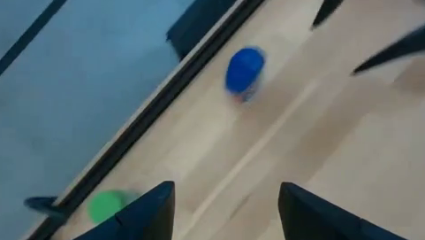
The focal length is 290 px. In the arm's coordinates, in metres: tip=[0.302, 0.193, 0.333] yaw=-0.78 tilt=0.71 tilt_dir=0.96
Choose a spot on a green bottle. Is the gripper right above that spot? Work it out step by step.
Green bottle: pixel (108, 205)
Where the gripper would land: (243, 236)
Offset right in the image ≈ -0.165 m
Offset up in the image ≈ 0.034 m
Image right, in the arm's axes = (cos(yaw), sin(yaw)) = (cos(-0.78), sin(-0.78)) = (0.711, -0.703)
Image up, in the arm's axes = (-sin(yaw), cos(yaw)) = (0.703, 0.711)
Move = offset right × image right + offset up × image up = -0.165 × (0.711, -0.703) + 0.034 × (0.703, 0.711) = (-0.093, 0.140) m
Target = tip + move = (0.302, 0.193) + (-0.093, 0.140) = (0.209, 0.333) m
Distance to move = √((-0.093)² + 0.140²) = 0.168 m
Lined up (within 0.02 m)? 0.168 ≥ 0.02, so no
